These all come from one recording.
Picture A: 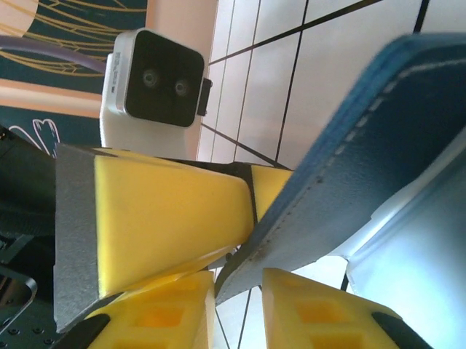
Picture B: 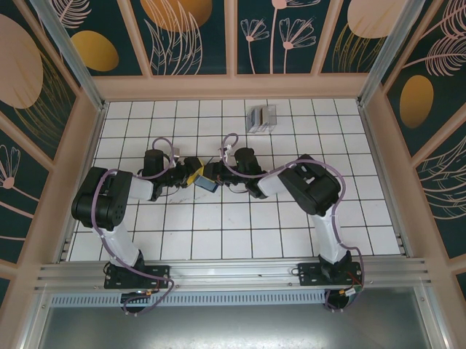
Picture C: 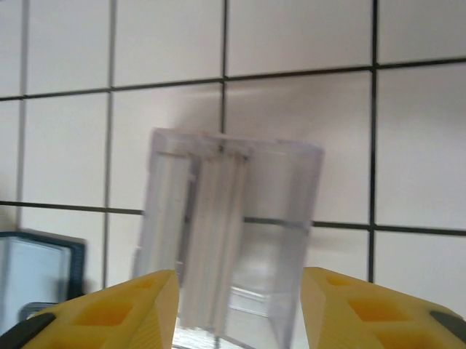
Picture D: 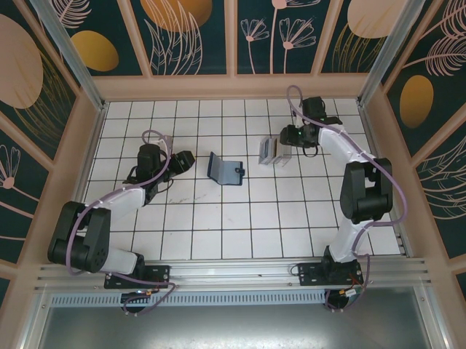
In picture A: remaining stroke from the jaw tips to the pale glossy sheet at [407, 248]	2cm
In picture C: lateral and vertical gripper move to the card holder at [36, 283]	17cm to the left, 12cm down
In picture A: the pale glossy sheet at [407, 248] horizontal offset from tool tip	7cm to the right
